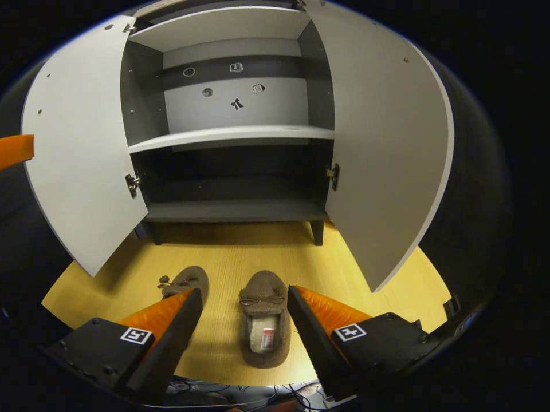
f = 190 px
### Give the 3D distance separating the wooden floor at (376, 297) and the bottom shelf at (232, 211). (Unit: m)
Around 0.428 m.

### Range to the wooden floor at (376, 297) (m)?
I'd estimate 0.334 m.

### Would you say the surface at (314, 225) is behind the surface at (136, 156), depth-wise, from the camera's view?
Yes.

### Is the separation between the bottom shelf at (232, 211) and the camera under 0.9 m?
Yes.

